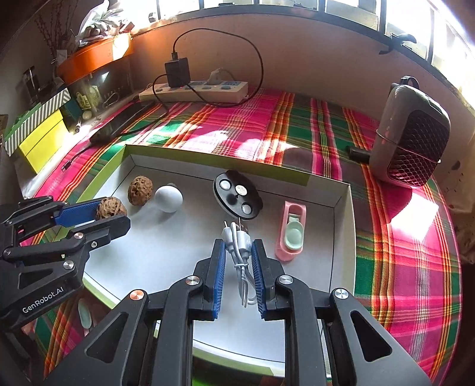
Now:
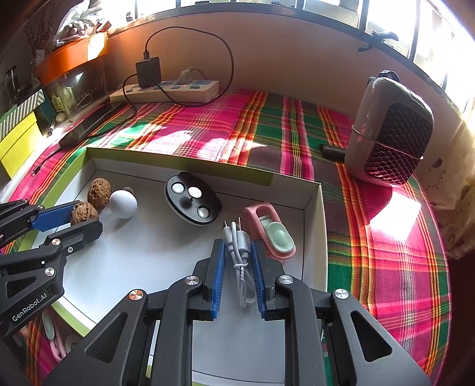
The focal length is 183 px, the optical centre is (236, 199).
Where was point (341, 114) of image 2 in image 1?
[365, 116]
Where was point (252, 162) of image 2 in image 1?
[286, 162]
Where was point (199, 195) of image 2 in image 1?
[245, 193]
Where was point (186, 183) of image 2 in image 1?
[232, 181]
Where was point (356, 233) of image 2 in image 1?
[379, 230]
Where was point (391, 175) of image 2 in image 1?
[411, 177]
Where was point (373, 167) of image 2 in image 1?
[395, 170]
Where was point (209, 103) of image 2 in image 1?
[240, 104]
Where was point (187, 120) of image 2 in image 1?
[222, 121]
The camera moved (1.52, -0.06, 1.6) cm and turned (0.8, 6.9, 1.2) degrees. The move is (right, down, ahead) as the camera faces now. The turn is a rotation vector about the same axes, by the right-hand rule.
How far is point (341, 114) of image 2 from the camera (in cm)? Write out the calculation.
Match in image 1: (365, 116)
Lens distortion: too large to triangulate
Depth ≈ 33.3 cm
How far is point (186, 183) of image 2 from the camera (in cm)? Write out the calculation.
Match in image 1: (232, 181)
Lens distortion: small
Without the rotation = (232, 181) rotated by (-0.8, -6.9, -1.2) degrees = (209, 184)
Parallax in x = 209 − 186 = 23 px
Pixels from centre = 209 − 236 = -27 px
Depth = (focal length × move right − pixels from centre × move ahead) ÷ parallax = (183 × 1.52 − (-27) × 1.6) ÷ 23 = (278.16 − (-43.2)) ÷ 23 = 321.36 ÷ 23 = 14.0 cm
